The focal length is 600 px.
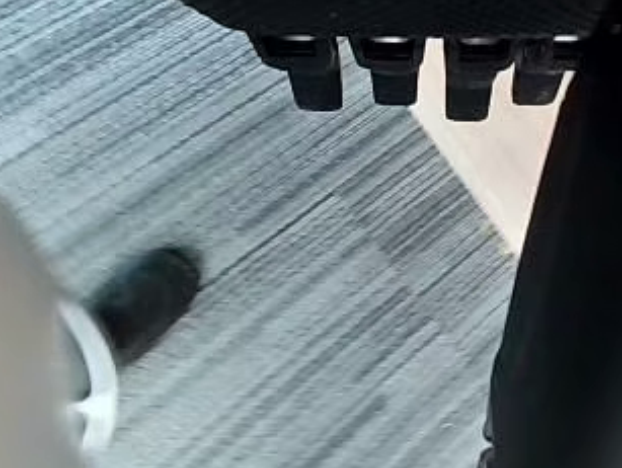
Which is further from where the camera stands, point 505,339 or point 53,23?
point 53,23

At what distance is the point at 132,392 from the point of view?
0.595 metres

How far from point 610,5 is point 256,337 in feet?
1.884

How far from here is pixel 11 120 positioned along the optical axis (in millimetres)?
599

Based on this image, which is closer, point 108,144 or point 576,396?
point 576,396

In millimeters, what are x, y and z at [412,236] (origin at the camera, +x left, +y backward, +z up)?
(-107, -636, -2)

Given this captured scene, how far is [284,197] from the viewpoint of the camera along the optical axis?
624 millimetres

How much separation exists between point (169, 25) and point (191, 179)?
0.495ft

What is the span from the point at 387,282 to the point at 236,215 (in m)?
0.165

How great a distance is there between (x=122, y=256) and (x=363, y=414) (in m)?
0.274

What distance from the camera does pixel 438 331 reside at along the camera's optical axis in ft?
2.073

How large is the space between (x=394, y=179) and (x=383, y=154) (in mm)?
28

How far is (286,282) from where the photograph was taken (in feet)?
2.028

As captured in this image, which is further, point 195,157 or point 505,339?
point 195,157

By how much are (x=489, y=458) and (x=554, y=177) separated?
0.133 feet

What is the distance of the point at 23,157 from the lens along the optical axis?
59.9 cm

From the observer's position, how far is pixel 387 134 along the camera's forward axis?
0.641 m

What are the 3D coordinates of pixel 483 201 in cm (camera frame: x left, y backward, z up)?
(-18.6, -63.7, 3.6)

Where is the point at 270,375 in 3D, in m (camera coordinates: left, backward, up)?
(0.036, -0.609, -0.136)

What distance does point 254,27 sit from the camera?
0.268 ft

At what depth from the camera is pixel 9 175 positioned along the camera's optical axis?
597 mm
